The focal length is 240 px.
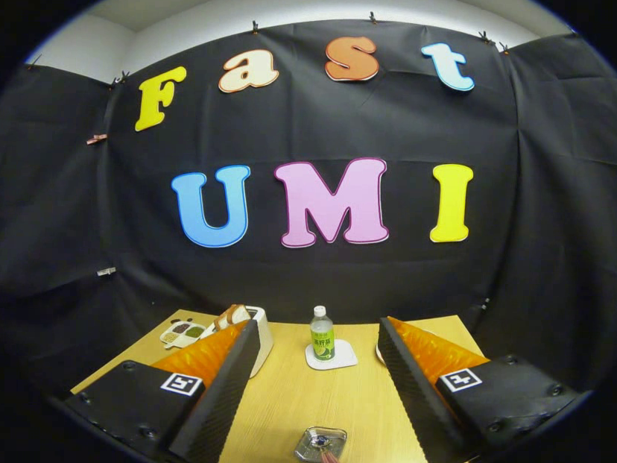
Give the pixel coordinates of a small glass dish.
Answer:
(320, 443)

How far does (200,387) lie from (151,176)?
1.109 m

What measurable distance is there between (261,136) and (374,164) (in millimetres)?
416

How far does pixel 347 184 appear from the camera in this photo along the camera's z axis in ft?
2.618

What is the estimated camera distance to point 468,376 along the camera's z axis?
0.198ft

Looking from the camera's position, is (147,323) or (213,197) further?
(147,323)

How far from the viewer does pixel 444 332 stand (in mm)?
619

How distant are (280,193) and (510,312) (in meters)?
1.127

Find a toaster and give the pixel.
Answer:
(265, 346)

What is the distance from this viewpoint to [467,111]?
70.9 cm

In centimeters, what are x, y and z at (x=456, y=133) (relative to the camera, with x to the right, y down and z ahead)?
(55.6, -42.5, 73.3)

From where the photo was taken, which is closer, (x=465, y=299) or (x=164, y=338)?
(x=164, y=338)

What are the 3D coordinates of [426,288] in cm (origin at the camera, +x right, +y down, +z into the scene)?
(45.5, 25.5, 84.7)

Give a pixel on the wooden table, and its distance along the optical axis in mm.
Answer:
(285, 397), 471 mm

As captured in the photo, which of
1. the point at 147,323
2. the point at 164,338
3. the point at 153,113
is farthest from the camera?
the point at 147,323

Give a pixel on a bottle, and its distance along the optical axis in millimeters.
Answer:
[322,331], 566 millimeters

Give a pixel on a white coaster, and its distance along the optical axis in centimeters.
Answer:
(337,358), 60.9 centimeters

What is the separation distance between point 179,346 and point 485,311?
1289 millimetres

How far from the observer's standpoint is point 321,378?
538 millimetres

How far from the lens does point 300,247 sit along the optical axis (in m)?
0.864

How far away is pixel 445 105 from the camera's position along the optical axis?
71.5cm

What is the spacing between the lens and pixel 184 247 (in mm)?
937
